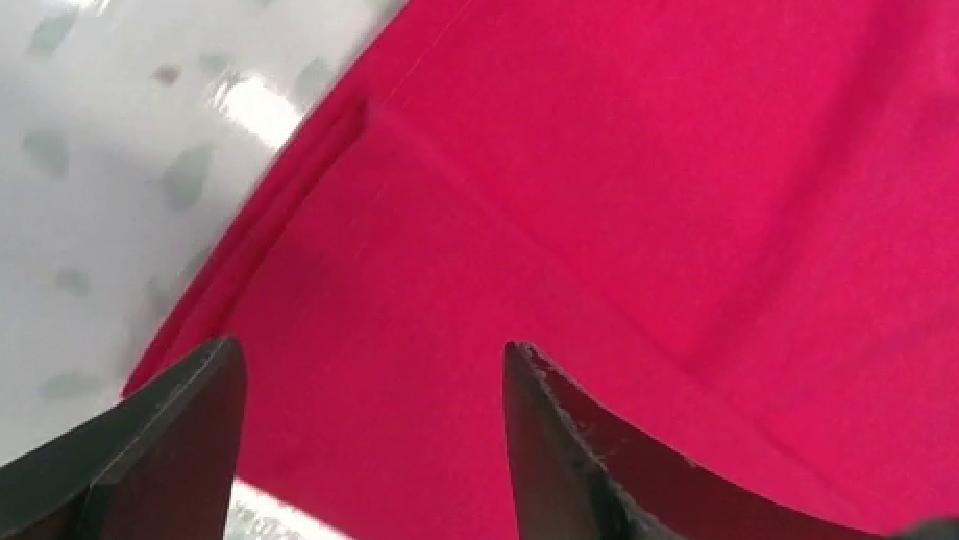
- whats the distance gripper tips -> the red cloth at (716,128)
Report lengths in inches. Round it.
= 6
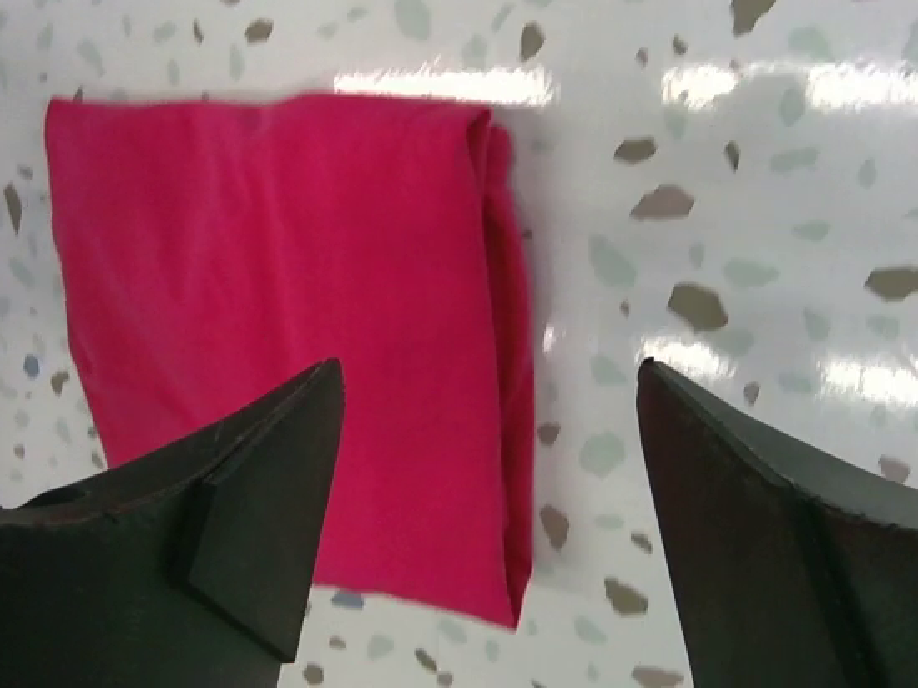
- whats the distance gripper tips -> the red cloth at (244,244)
Report lengths in inches. Round it.
= 6
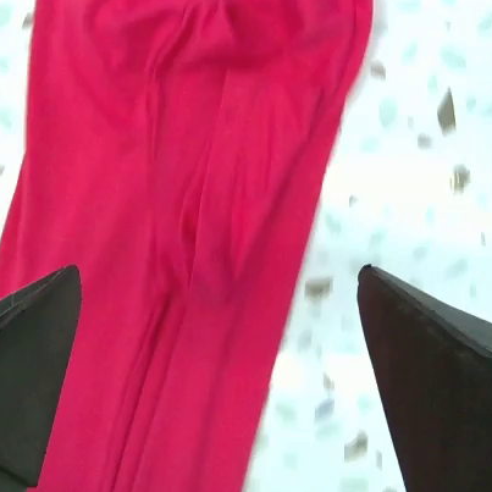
- whats the distance gripper tips -> the red cloth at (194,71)
Report lengths in inches. Round it.
= 8
